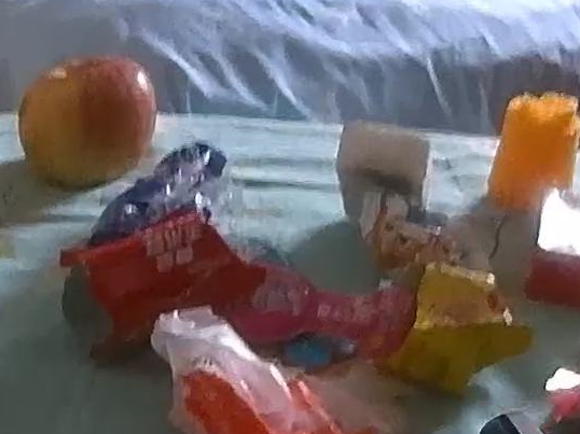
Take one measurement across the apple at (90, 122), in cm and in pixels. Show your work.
True span: about 8.4 cm
Edges: (19, 129), (155, 117)
Apparent span = sqrt((155 - 19)^2 + (129 - 117)^2) = 137 px
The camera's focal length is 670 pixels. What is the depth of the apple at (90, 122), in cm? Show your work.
Depth = focal length * true span / apparent span = 670 * 8.4 / 137 = 41.1 cm
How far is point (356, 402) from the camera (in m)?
0.254
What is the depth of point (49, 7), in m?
0.629
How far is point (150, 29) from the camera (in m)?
0.605
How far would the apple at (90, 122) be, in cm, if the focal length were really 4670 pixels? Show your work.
Depth = focal length * true span / apparent span = 4670 * 8.4 / 137 = 286.3 cm
